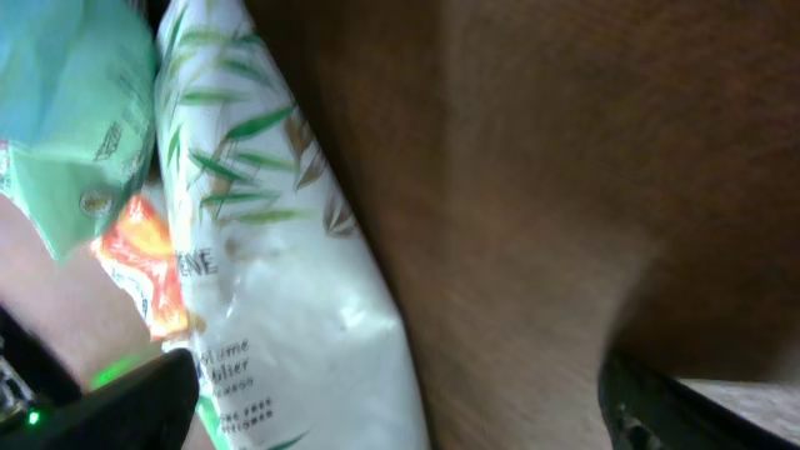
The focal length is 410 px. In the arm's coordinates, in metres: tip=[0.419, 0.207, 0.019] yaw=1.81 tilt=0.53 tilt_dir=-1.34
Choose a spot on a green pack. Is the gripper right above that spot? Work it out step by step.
Green pack: pixel (76, 43)
Going straight down, the gripper lands at: (445, 310)
Gap right in the picture: about -0.100 m
Gap up in the picture: about 0.071 m
Picture right, in the arm's axes = (cos(yaw), sin(yaw)) = (cos(1.81), sin(1.81)) = (-0.237, 0.972)
Picture up, in the arm's axes = (-sin(yaw), cos(yaw)) = (-0.972, -0.237)
Move = gap right * picture right + gap up * picture up = -0.100 * (-0.237, 0.972) + 0.071 * (-0.972, -0.237) = (-0.045, -0.114) m
New position = tip + move = (0.419, 0.207) + (-0.045, -0.114) = (0.374, 0.093) m
Length of the move = sqrt((-0.045)^2 + (-0.114)^2) = 0.123 m
Lined up (within 0.02 m)? 0.123 >= 0.02, so no
